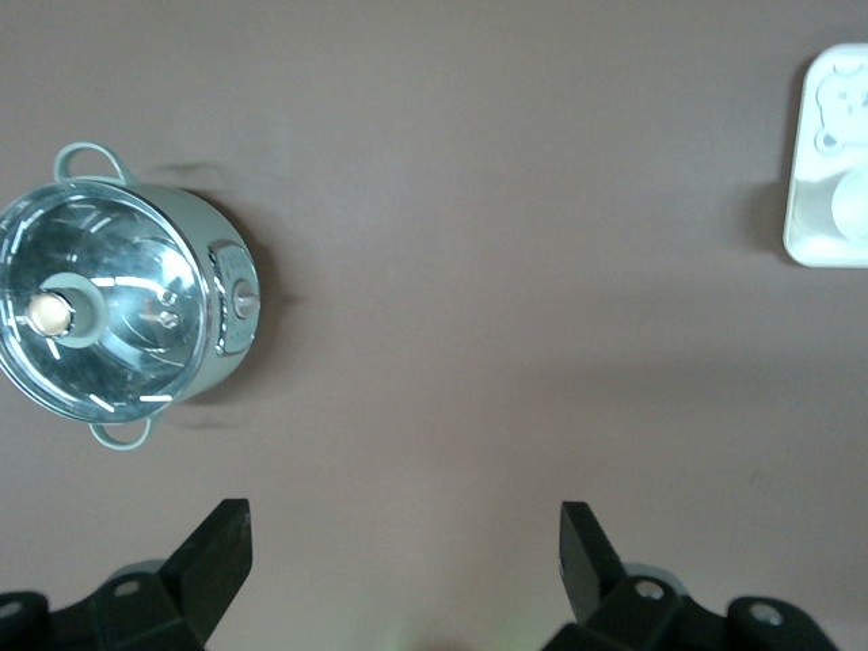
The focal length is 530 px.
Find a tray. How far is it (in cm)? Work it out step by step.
Position in the image: (821, 175)
Opposite edges: (825, 50), (825, 266)
Size in the image = 266 - 50 = 216 px
True size ~ 22.0 cm
Depth = focal length * true size / size in the image = 530 * 22.0 / 216 = 54.0 cm
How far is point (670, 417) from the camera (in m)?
0.617
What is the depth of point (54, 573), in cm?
72.4
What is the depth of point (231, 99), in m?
0.596
